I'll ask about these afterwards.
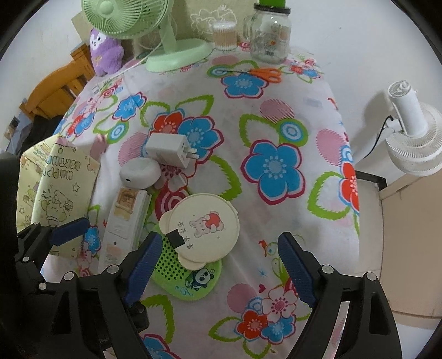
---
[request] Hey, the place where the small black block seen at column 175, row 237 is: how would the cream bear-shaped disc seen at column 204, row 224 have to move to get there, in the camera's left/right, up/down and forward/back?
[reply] 0.029 meters to the left, 0.013 meters down and 0.007 meters back.
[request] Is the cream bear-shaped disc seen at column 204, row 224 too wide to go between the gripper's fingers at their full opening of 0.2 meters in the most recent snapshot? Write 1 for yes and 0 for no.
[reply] 0
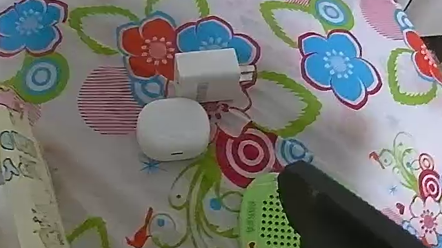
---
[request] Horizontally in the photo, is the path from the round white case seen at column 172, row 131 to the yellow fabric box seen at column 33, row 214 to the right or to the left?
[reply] Left.
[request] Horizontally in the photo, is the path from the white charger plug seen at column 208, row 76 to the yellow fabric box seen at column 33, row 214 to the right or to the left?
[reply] Left.
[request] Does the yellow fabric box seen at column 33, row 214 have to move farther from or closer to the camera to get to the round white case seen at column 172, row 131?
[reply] Farther.
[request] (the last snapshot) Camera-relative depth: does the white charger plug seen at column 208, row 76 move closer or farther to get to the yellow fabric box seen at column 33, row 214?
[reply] Closer.
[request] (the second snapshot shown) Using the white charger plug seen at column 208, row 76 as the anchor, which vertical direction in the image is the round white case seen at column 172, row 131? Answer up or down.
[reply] Down.
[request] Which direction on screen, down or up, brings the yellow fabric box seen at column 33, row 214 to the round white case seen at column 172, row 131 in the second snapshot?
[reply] Up.
